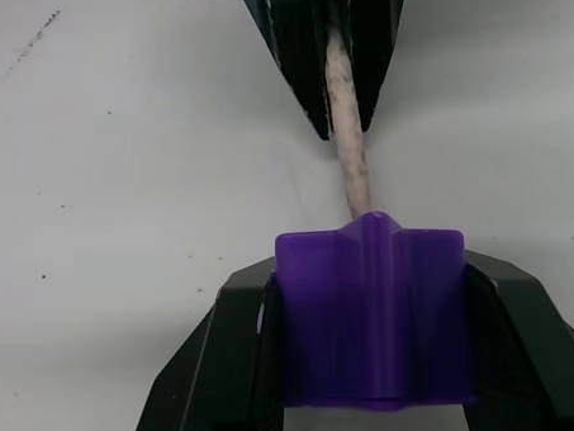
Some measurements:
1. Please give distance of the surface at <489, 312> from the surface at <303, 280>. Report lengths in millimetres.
I'd say 29 mm.
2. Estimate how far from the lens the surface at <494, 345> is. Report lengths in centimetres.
6.7 cm from the camera.
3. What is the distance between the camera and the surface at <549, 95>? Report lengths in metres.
Around 0.108 m.
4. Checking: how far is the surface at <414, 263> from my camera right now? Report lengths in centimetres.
Its depth is about 7.8 cm.
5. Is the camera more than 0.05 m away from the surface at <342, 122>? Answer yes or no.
Yes
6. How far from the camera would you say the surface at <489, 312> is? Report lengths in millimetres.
That's 69 mm.
